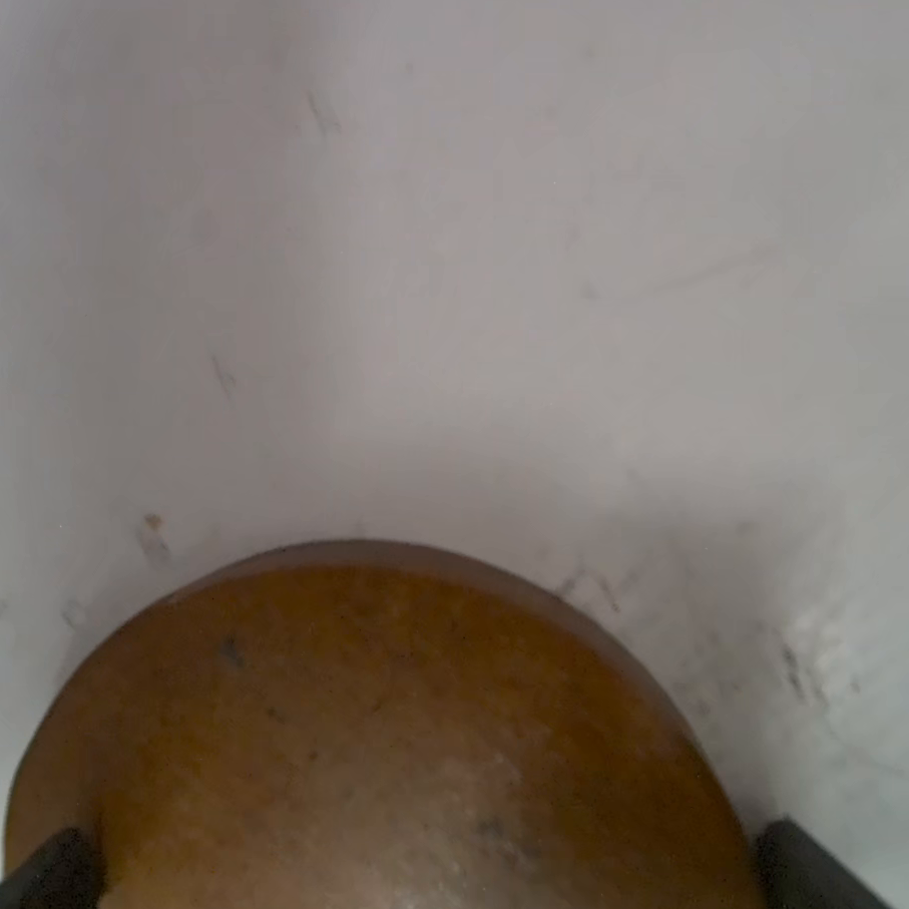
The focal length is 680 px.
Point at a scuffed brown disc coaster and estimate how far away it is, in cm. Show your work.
Location: (432, 876)
Edges: (8, 812), (732, 812)
Span in pixels = 732 - 8 = 724 px
Physical span ≈ 9.9 cm
Depth = focal length · physical span / span in pixels = 680 · 9.9 / 724 = 9.3 cm
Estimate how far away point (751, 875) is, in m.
0.086
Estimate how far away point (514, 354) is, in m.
0.088
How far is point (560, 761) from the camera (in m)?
0.086
